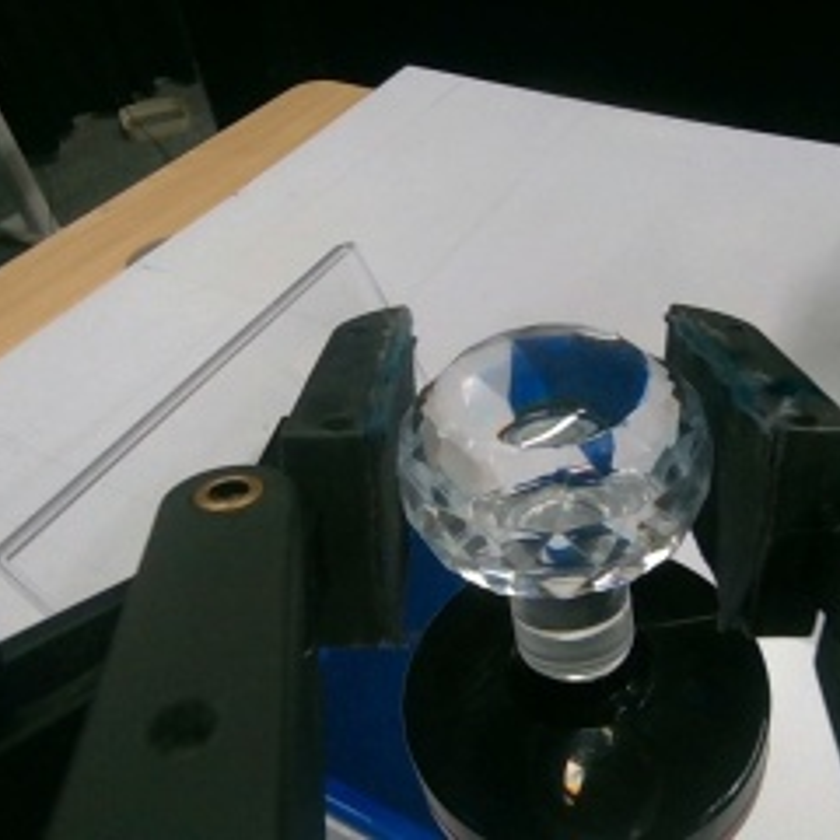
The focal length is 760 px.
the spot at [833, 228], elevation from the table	0.000 m
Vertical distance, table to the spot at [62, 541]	0.083 m
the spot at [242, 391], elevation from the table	0.079 m
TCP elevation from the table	0.153 m
